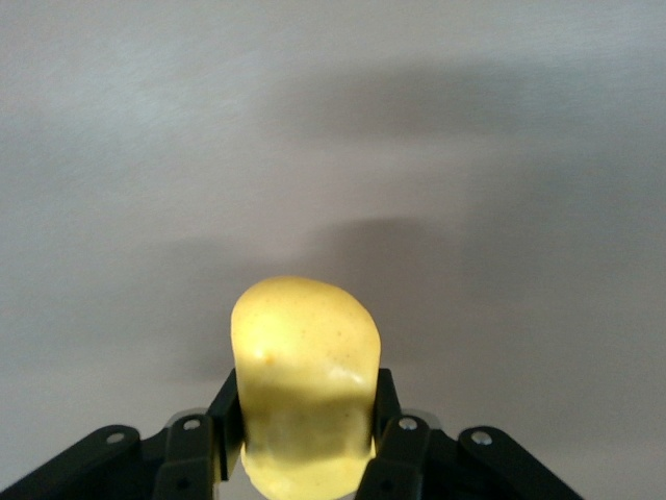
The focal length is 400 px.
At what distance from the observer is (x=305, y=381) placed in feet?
0.378

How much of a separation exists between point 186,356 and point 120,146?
0.119 meters

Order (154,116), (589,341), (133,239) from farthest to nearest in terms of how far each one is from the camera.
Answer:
(589,341) → (133,239) → (154,116)

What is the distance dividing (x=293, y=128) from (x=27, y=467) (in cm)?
28.0

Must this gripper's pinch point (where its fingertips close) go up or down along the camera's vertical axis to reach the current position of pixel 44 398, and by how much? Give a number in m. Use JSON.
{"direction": "down", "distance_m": 0.025}

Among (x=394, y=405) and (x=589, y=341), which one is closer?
(x=394, y=405)

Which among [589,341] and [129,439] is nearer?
[129,439]

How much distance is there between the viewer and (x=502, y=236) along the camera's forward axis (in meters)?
0.209

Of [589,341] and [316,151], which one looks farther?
[589,341]

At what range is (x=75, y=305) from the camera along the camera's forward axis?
220mm

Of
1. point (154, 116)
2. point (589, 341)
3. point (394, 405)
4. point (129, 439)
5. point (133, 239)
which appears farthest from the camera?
point (589, 341)

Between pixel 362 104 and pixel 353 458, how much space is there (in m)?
0.146

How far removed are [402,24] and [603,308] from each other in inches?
7.31

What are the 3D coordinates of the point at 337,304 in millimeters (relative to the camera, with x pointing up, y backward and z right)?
(-16, -126, 0)

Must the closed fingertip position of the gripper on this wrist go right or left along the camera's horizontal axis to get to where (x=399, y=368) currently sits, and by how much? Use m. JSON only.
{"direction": "right", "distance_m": 0.047}

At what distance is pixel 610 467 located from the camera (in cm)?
26.9

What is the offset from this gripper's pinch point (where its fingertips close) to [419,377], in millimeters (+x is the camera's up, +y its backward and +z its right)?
(-11, -76, 60)

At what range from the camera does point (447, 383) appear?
0.795 ft

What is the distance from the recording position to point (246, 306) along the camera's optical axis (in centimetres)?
12.6

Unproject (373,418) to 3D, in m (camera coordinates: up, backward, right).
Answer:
(-0.054, -0.132, 0.012)

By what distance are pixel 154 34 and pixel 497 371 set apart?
25.0 centimetres

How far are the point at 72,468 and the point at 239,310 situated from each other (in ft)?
0.184

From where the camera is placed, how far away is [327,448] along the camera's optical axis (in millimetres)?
123

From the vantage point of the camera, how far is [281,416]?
120 millimetres

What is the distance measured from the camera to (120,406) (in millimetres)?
245

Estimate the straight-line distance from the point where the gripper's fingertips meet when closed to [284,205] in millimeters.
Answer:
96

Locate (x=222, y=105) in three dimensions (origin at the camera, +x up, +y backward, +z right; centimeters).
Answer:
(6.8, -18.5, -5.2)
